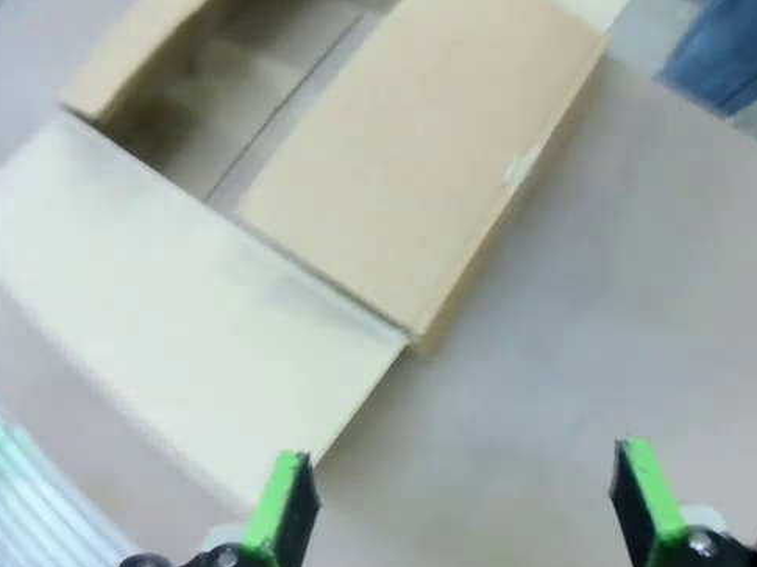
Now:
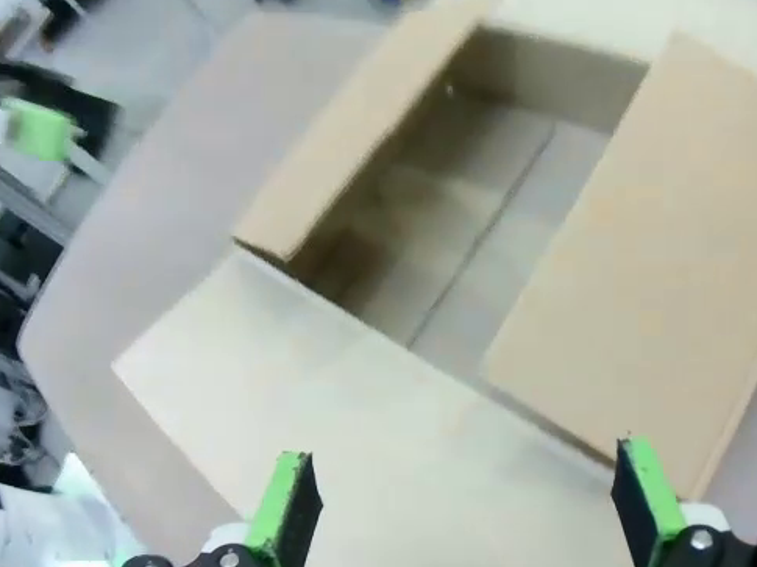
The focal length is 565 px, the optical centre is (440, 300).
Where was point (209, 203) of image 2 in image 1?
[48, 73]
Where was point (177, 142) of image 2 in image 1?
[25, 15]
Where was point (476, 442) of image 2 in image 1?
[241, 276]
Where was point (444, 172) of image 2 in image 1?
[255, 48]
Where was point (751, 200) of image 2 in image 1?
[497, 88]
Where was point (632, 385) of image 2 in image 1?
[366, 231]
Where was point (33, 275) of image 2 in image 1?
out of view
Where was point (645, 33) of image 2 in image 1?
out of view
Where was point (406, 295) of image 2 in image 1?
[208, 157]
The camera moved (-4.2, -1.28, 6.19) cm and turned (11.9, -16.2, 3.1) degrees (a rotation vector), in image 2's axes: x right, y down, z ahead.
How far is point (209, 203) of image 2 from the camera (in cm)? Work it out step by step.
Same point in image 1: (48, 73)
Lens distortion: too large to triangulate
Depth ≈ 58.2 cm
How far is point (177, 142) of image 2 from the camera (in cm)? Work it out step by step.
Same point in image 1: (25, 15)
Lens distortion: too large to triangulate
Depth ≈ 65.6 cm
